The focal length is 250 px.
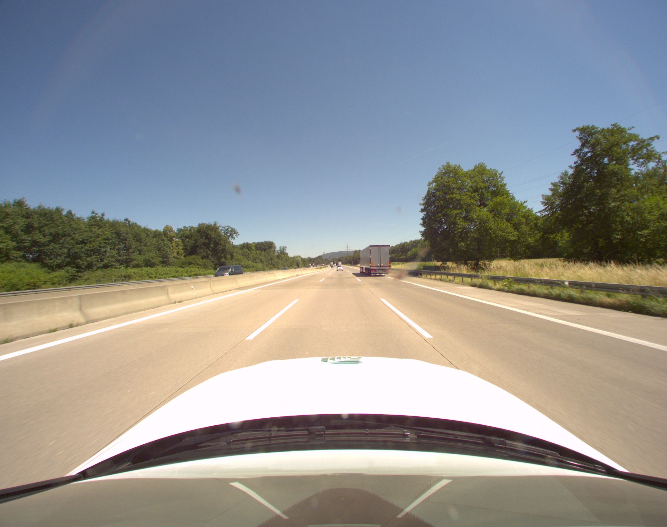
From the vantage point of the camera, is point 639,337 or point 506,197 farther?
point 506,197

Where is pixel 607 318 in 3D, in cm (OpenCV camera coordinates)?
(701, 146, 649)

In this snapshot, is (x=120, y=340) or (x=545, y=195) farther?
(x=545, y=195)

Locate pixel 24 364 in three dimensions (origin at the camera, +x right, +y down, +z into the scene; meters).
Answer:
(-5.14, 1.65, 4.08)

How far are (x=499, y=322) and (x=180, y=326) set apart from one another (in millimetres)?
8173

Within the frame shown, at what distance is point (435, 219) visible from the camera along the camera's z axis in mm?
29083

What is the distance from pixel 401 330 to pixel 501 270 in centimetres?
1549

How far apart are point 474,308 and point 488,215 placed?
70.8 feet

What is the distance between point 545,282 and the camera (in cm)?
1126

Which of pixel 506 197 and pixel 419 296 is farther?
pixel 506 197

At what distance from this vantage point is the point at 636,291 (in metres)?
7.75

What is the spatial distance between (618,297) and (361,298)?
847 cm

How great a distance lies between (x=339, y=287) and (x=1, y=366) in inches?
548

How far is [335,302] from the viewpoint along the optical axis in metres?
10.1

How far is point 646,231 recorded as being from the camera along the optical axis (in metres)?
20.5

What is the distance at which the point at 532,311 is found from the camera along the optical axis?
7583mm

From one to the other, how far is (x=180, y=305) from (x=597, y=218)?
31627 mm

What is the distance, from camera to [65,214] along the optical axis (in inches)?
1993

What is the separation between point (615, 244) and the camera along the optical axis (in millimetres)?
22518

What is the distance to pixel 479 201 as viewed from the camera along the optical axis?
31.0 m

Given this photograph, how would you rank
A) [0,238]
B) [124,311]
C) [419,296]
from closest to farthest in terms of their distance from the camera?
[124,311] < [419,296] < [0,238]

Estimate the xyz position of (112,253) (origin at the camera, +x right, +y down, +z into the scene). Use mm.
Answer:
(-49691, -1962, 54852)

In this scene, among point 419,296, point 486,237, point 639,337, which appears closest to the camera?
point 639,337
